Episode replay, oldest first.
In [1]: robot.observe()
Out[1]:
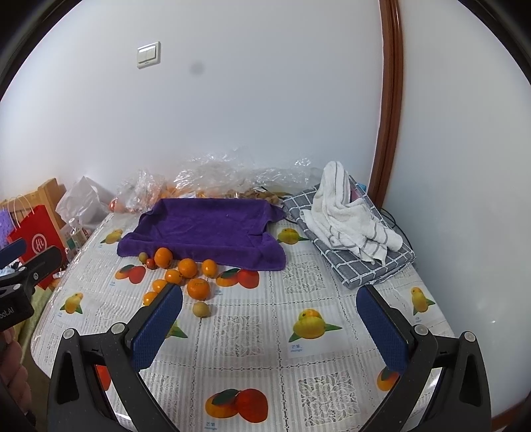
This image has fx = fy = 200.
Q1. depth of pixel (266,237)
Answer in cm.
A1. 42.7

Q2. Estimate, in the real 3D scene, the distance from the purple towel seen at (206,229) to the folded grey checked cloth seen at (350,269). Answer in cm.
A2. 34.8

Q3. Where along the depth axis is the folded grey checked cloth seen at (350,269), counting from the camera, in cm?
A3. 36.8

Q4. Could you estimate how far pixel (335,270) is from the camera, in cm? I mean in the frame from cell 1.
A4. 39.1

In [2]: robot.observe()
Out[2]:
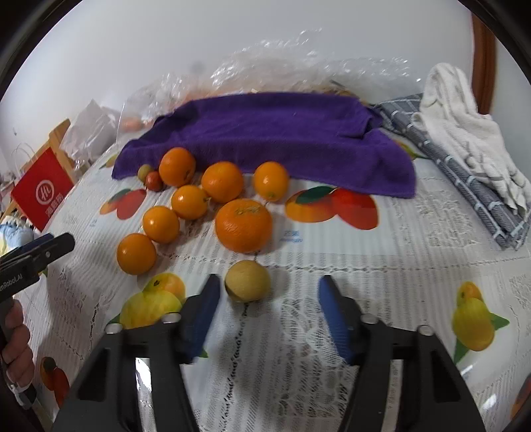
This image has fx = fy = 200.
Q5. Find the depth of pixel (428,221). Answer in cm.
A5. 15.2

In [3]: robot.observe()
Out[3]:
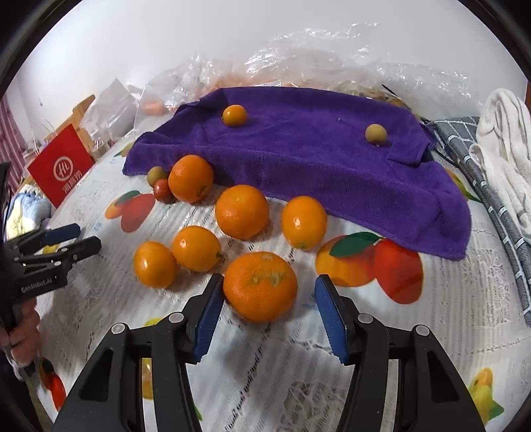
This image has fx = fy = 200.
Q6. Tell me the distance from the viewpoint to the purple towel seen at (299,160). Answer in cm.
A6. 14.4

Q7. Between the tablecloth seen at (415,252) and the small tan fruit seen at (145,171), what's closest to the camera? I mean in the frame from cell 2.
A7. tablecloth

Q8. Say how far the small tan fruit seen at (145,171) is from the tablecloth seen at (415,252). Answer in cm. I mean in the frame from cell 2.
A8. 29.7

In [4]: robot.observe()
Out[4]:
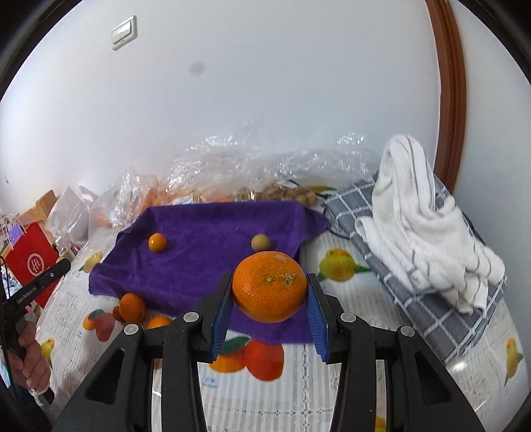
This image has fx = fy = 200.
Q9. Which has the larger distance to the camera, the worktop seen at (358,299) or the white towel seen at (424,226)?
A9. worktop

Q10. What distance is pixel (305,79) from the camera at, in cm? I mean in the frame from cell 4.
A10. 33.9

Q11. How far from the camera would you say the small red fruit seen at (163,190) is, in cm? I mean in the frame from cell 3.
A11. 17.5

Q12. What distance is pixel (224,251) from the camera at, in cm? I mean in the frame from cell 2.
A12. 15.3

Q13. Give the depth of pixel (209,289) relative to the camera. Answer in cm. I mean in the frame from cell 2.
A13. 10.0

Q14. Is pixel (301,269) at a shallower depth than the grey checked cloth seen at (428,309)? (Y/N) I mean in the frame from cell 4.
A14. Y

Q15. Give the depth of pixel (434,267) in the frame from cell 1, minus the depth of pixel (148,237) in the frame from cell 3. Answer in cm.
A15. 25.1

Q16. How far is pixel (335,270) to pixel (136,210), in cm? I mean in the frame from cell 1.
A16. 59.2

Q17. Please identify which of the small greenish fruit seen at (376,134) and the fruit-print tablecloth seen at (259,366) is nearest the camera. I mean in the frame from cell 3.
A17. fruit-print tablecloth

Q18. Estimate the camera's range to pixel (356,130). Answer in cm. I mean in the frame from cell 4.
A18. 39.0

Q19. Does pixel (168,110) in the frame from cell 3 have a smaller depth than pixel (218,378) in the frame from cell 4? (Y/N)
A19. N

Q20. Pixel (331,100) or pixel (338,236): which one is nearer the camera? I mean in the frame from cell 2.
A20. pixel (338,236)

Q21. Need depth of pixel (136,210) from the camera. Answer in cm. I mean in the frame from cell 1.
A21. 55.1

